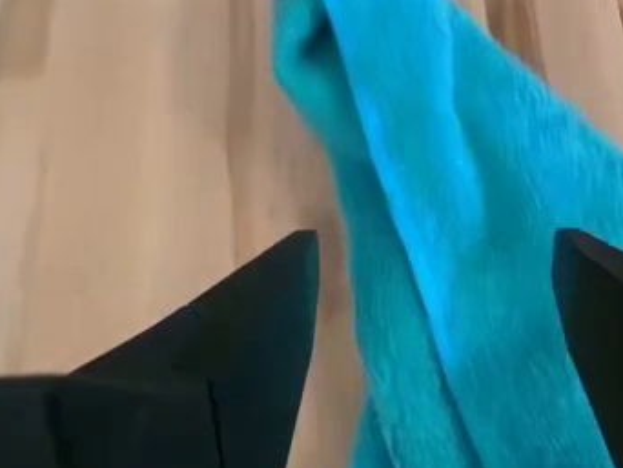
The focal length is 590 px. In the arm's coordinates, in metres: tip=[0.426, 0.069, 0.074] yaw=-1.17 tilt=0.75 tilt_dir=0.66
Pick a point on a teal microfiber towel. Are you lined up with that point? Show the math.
Teal microfiber towel: pixel (474, 168)
Spot straight below the gripper: (468, 298)
Gap right in the image ≈ 0.004 m
Gap up in the image ≈ 0.038 m
Image right, in the arm's axes = (cos(yaw), sin(yaw)) = (cos(-1.17), sin(-1.17)) = (0.390, -0.921)
Image up, in the arm's axes = (-sin(yaw), cos(yaw)) = (0.921, 0.390)
Move = gap right × image right + gap up × image up = 0.004 × (0.390, -0.921) + 0.038 × (0.921, 0.390) = (0.037, 0.011) m
Goal = tip + move = (0.426, 0.069) + (0.037, 0.011) = (0.463, 0.080) m
Length of the move = √(0.037² + 0.011²) = 0.039 m
Lined up (within 0.02 m)? 0.039 ≥ 0.02, so no
